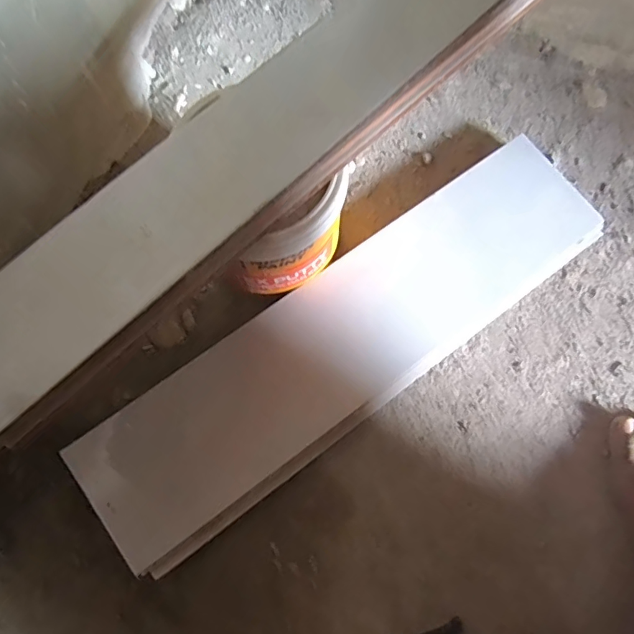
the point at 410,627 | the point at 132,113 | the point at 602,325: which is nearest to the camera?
the point at 410,627

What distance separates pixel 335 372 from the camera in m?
0.51

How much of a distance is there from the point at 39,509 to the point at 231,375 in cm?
24.2

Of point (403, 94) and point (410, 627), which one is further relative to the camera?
point (410, 627)

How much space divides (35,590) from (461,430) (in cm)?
47.0

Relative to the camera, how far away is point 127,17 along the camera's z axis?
0.53 meters

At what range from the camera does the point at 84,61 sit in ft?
1.57

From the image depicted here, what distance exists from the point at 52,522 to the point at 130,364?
180 millimetres

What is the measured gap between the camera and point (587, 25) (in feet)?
1.82

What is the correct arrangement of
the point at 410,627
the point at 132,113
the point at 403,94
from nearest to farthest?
the point at 403,94, the point at 410,627, the point at 132,113

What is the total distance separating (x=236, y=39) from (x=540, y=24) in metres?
0.38

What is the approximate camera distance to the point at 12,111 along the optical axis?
0.42 m

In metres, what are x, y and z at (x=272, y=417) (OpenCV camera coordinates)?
(-0.048, 0.109, 0.514)

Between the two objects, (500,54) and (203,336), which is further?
(500,54)

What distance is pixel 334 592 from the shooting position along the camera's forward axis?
1.538 feet

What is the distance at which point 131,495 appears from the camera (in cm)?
47.6

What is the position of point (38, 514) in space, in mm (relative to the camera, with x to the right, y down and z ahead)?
(-291, 207, 495)

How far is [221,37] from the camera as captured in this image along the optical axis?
632mm

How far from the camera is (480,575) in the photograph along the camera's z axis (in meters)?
0.47

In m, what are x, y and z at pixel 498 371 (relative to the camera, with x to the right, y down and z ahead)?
(0.199, 0.061, 0.523)

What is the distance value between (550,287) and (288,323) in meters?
0.30

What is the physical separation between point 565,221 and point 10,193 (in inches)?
22.58

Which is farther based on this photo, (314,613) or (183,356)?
(183,356)
